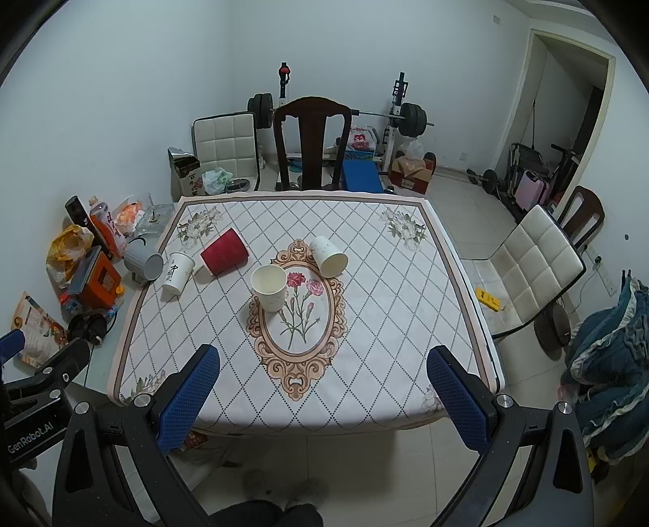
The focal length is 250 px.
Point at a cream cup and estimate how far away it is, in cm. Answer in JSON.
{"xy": [268, 286], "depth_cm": 49.6}
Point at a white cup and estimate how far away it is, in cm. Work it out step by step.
Pixel: (328, 256)
Opposite edges: (320, 235), (338, 275)
Apparent span = √((338 − 320)² + (275 − 235)²) = 44 px
Physical span ≈ 10.9 cm
Distance from the camera = focal length × physical span / apparent span = 250 × 10.9 / 44 = 61.9 cm
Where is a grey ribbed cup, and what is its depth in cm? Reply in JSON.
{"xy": [145, 261], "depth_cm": 52.7}
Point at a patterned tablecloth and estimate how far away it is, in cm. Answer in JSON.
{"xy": [385, 324], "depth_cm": 54.7}
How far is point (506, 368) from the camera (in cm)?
117.9
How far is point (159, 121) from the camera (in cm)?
85.5
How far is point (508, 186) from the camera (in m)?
2.321
